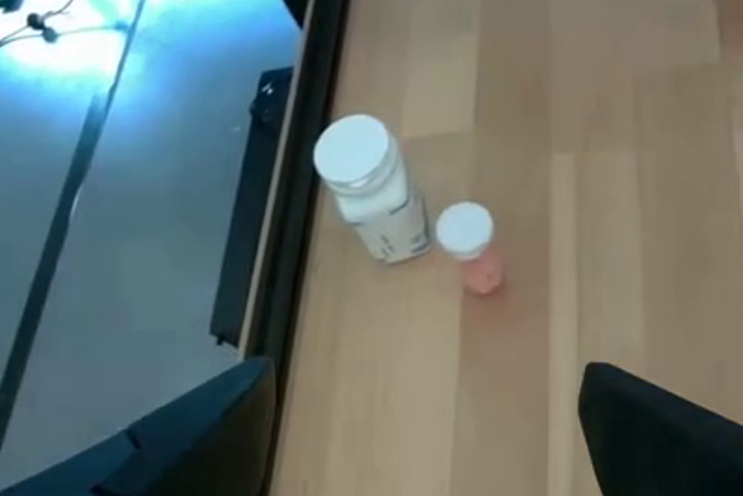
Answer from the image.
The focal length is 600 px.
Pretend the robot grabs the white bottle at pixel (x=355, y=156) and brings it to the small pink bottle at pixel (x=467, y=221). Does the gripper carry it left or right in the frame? Right.
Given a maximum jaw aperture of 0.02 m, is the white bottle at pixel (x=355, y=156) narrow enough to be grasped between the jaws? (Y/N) N.
